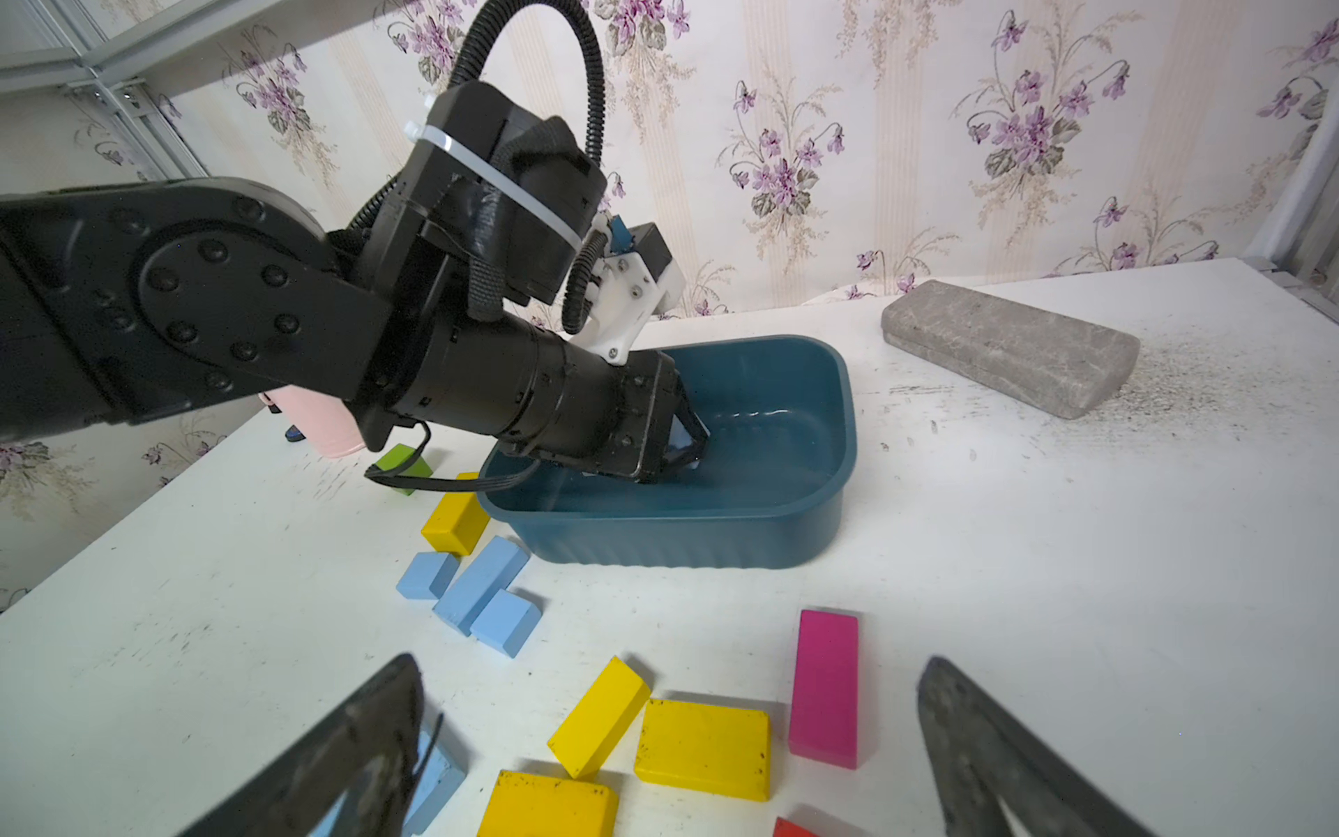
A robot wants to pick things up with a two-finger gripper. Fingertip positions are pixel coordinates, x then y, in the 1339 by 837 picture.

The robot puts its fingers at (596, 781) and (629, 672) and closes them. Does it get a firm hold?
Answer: No

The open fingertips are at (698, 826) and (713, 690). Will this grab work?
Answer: Yes

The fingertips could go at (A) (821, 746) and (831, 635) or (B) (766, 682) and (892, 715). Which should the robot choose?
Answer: B

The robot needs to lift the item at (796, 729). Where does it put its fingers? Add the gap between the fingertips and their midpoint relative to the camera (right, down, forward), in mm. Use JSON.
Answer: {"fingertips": [[775, 677], [882, 697]], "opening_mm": 50, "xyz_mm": [75, 125, 232]}

